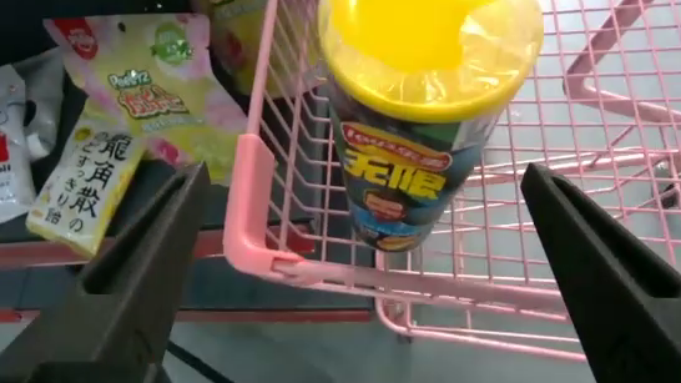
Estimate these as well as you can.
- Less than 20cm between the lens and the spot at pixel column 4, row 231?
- nope
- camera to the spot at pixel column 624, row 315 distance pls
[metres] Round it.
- The camera is 0.08m from the spot at pixel column 624, row 315.
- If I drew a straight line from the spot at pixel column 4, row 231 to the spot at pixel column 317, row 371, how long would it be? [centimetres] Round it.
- Approximately 61cm.
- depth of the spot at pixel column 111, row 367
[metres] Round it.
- Close to 0.07m.
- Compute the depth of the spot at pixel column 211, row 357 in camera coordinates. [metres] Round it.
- Roughly 0.92m from the viewpoint.
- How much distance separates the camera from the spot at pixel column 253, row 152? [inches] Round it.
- The depth is 9in.
